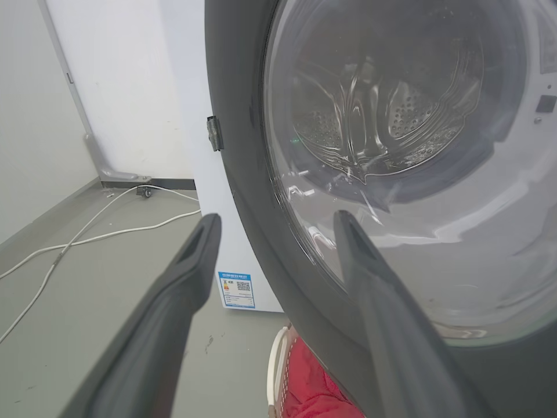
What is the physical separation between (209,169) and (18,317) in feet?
2.252

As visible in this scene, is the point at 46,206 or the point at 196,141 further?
the point at 46,206

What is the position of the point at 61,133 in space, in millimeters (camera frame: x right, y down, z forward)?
(-772, -270, 1014)

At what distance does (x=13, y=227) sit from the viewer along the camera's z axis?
86.7 cm

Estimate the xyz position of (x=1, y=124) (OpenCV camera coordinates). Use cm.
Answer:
(-79.9, -24.3, 80.7)

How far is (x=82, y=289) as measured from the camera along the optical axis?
30.84 inches

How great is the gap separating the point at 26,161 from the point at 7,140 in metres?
0.083

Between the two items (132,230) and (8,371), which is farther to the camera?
(132,230)

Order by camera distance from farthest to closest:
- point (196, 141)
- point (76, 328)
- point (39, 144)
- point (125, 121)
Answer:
point (125, 121) > point (39, 144) > point (76, 328) > point (196, 141)

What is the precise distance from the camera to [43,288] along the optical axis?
79.6 centimetres

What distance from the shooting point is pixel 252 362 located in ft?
1.900

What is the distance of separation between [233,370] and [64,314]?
46.9cm

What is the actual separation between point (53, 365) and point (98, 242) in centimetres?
42.4

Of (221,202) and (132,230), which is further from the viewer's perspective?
(132,230)

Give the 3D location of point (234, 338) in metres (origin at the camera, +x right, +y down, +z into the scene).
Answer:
(-0.095, 0.281, 0.627)

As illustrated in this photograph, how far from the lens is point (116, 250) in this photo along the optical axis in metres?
0.914

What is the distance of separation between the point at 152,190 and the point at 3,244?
0.502 m

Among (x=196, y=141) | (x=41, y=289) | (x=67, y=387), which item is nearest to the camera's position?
(x=196, y=141)

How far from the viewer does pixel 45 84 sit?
3.051 feet

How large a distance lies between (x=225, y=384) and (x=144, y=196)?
868 millimetres

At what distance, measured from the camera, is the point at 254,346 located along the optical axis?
1.988ft

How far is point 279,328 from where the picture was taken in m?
0.635

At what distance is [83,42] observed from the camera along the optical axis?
37.17 inches
